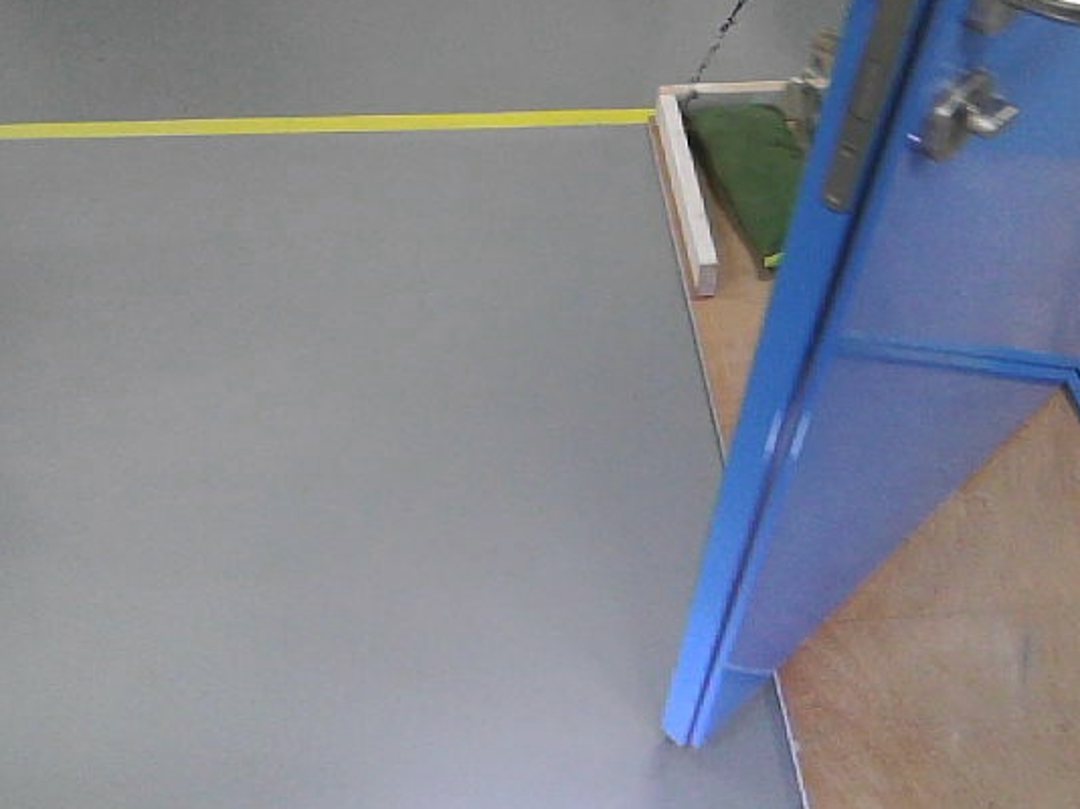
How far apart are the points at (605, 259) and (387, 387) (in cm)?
48.6
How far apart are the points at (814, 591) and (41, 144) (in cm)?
185.5
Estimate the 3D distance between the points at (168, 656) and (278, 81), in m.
1.36
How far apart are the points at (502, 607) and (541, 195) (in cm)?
90.7
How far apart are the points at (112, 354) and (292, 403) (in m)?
0.37
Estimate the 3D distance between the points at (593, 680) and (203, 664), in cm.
54.2
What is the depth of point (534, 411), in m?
1.64
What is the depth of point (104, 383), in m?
1.70
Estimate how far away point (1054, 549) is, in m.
1.44
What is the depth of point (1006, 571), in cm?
141.9
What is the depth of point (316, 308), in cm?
179.2
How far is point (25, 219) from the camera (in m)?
1.96
